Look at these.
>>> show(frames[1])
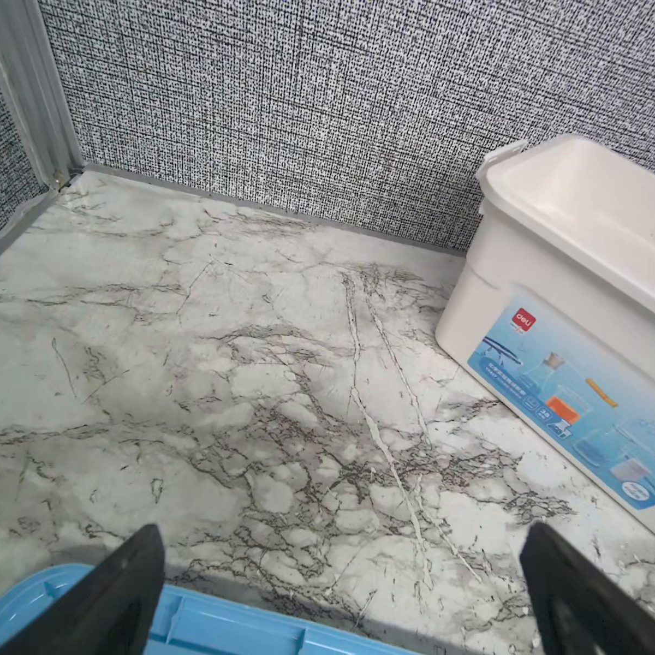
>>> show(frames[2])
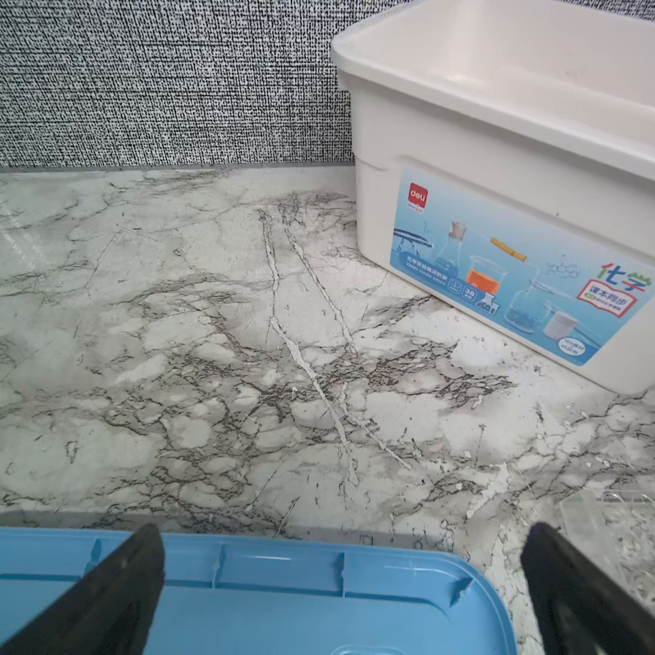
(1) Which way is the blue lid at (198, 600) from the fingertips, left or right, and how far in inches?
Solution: Left by 3.1 in.
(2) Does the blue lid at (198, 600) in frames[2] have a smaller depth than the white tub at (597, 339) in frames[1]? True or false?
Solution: True.
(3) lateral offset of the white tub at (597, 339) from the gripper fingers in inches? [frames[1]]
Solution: Right by 7.5 in.
